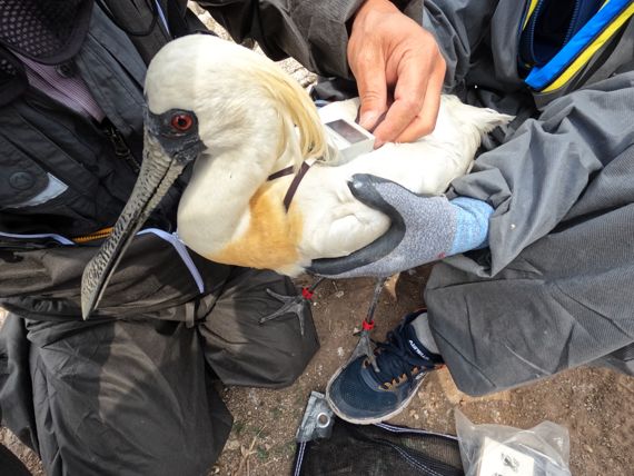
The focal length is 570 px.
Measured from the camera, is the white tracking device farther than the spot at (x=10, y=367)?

no

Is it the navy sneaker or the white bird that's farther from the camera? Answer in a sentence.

The navy sneaker is farther.

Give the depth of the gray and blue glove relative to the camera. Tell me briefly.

59.8 cm, roughly.

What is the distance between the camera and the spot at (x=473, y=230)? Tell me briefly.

Close to 60.9 cm.

